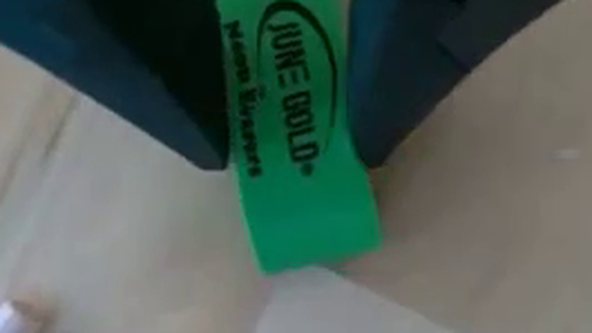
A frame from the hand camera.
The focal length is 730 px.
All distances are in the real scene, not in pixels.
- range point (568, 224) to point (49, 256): 3.1 in
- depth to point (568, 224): 4.3 in
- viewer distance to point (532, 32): 4.4 in
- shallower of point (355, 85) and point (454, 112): point (355, 85)
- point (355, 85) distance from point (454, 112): 1.2 in
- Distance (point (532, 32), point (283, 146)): 1.7 in
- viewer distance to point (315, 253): 4.0 in
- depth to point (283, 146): 4.0 in
